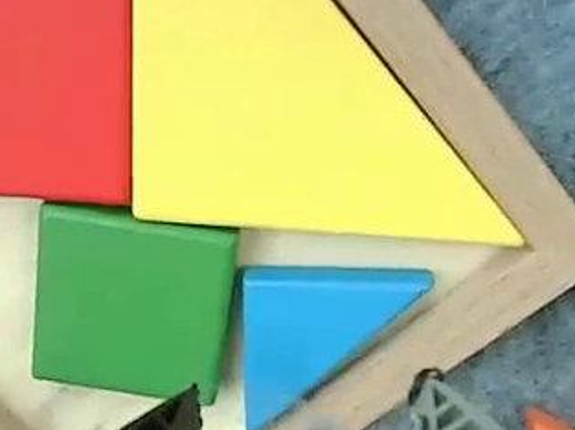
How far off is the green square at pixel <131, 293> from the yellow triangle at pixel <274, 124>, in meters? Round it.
It's about 0.04 meters.
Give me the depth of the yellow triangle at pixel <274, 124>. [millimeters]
The depth is 139 millimeters.
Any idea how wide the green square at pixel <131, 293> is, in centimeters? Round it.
Probably around 4 centimeters.
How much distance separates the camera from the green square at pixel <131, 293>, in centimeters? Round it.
Maybe 15 centimeters.
